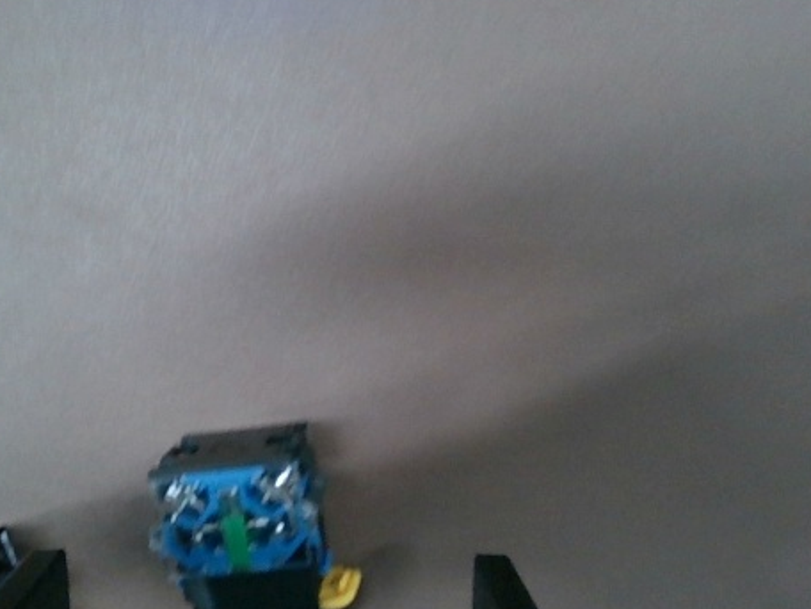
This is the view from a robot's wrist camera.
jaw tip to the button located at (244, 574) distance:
0.6 inches.
